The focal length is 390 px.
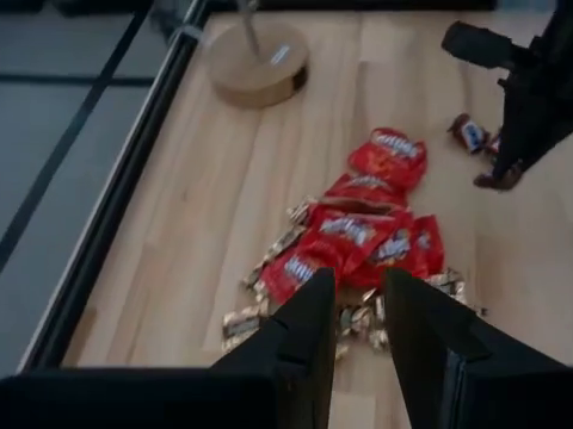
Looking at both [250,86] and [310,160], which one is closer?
[310,160]

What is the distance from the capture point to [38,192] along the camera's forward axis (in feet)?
5.401

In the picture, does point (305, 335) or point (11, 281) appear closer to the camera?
point (305, 335)

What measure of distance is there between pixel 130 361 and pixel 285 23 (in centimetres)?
50.9

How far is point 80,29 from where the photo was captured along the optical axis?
2213 millimetres

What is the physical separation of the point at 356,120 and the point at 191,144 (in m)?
0.208

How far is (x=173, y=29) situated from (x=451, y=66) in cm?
40.4

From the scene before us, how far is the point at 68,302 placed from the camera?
15.57 inches

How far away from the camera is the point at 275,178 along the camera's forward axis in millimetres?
451

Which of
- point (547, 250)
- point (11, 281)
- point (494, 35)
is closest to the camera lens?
point (494, 35)

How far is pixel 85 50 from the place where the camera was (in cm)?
210.8

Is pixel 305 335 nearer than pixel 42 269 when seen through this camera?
Yes

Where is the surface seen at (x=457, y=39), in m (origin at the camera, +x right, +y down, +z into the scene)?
(0.115, -0.118, 0.251)

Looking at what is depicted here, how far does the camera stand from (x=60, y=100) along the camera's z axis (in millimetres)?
1924

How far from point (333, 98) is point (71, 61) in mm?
2058

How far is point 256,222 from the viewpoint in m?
0.425

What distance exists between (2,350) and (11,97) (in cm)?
129.1

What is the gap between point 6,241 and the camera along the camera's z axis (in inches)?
60.66

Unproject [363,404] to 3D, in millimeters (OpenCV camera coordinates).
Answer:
(65, 160, 318)

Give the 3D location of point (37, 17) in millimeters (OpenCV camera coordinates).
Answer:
(-1420, -1134, 2335)

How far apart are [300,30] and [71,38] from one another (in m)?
2.090

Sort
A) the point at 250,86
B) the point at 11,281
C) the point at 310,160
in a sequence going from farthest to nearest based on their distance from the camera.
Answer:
the point at 11,281 → the point at 250,86 → the point at 310,160

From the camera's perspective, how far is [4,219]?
1.599 metres
